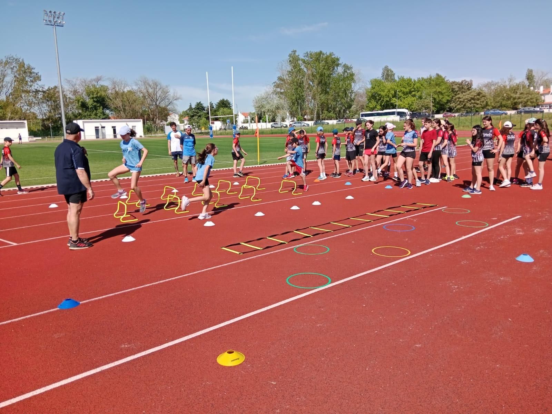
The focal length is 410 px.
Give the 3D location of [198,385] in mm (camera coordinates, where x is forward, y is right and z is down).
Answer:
(3211, -608, 1398)

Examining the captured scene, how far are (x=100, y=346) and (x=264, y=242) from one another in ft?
12.0

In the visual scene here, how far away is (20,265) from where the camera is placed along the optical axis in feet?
20.4

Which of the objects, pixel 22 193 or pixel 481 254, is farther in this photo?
pixel 22 193

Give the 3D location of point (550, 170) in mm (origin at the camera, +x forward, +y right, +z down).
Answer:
(14617, 9762, -1295)

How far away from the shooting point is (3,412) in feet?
9.72

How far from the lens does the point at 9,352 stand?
375 centimetres

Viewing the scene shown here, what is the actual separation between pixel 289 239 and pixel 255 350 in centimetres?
366

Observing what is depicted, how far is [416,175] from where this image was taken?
43.5ft

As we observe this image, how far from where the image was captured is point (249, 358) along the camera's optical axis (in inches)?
140

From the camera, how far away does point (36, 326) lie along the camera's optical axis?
4.26 m

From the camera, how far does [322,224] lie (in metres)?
8.28

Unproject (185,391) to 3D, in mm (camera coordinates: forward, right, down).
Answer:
(3152, -695, 1412)

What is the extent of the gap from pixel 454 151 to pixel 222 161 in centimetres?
1241

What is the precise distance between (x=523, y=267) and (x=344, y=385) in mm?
3761

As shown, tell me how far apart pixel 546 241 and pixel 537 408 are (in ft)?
15.5

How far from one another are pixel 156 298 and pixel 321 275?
213cm

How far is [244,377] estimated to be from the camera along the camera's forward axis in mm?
3301

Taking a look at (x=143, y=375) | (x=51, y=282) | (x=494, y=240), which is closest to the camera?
(x=143, y=375)

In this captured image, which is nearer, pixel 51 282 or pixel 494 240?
pixel 51 282

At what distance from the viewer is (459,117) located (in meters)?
54.6

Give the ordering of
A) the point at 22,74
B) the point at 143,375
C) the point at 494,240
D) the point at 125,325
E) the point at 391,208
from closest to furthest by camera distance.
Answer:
the point at 143,375 < the point at 125,325 < the point at 494,240 < the point at 391,208 < the point at 22,74

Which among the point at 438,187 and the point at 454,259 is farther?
the point at 438,187
